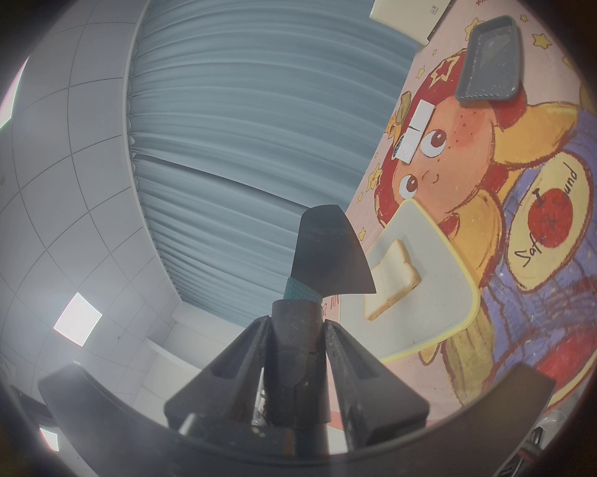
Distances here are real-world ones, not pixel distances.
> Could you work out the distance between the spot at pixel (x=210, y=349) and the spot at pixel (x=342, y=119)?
Approximately 152.7in.
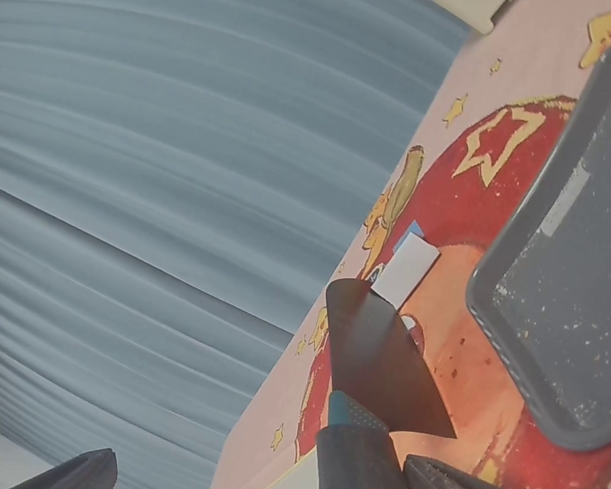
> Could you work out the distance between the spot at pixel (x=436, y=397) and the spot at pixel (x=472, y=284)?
Approximately 2.4in.
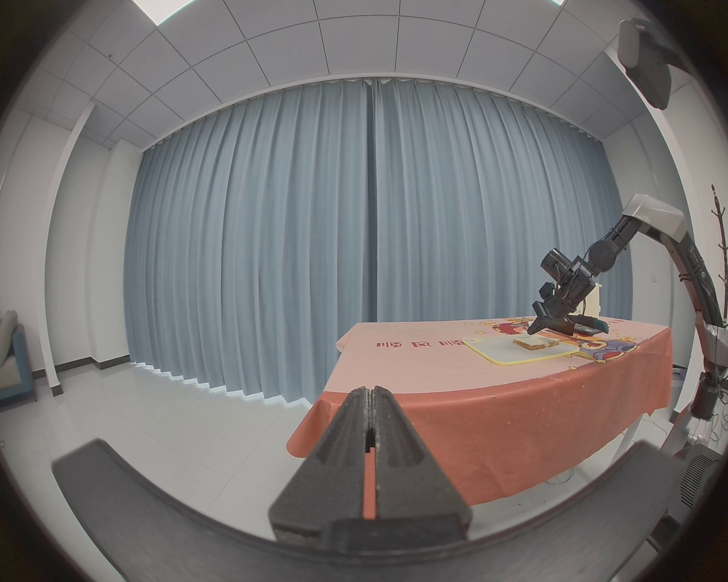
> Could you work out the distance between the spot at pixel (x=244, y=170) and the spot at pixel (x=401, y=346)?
Approximately 69.8in.
